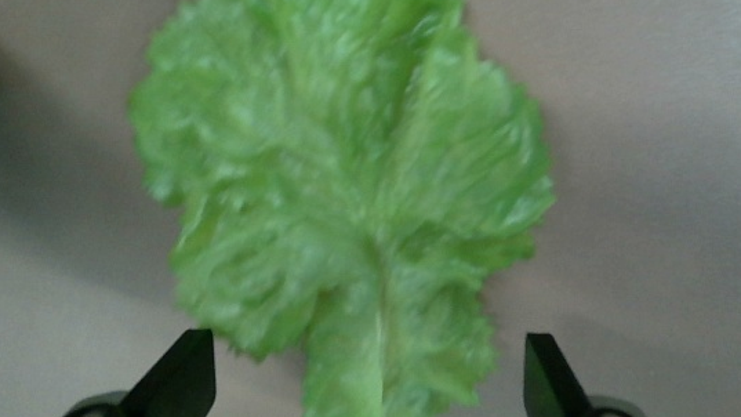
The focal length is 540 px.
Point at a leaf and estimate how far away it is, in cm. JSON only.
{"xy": [344, 189], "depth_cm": 15.2}
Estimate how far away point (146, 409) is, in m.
0.113
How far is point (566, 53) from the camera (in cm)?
14.8
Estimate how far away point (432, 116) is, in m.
0.140
